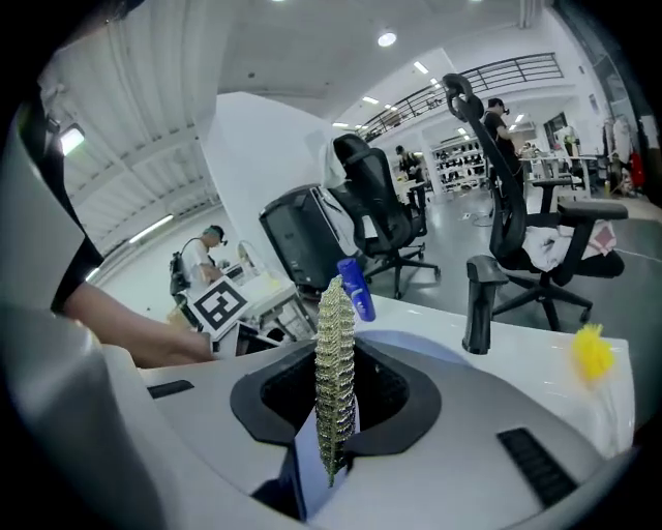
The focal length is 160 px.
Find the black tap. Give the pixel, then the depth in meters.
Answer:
[479, 300], 0.176 meters

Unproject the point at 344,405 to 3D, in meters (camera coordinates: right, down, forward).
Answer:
(0.003, 0.079, 0.070)

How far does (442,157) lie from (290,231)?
16.922 feet

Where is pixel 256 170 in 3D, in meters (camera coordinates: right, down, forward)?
(-0.945, -1.072, 1.493)

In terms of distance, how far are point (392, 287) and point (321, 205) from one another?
3.148 ft

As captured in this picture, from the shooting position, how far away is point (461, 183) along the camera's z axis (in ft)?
11.728

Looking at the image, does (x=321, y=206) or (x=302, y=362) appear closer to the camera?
(x=302, y=362)

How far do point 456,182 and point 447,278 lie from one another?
14.723 feet

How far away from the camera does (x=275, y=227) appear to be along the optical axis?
1.409 meters

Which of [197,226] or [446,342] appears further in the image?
[197,226]

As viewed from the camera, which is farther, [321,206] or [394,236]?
[321,206]

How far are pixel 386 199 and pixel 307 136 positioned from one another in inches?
73.05

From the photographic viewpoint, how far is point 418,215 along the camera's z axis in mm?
1057

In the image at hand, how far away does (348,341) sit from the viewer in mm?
78

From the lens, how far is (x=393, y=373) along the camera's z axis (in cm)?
6.0

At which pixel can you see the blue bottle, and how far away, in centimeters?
(357,289), 36.0 centimeters

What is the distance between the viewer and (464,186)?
354.0 centimetres

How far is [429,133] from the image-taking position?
3.443 meters

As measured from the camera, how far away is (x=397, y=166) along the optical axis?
3.759m
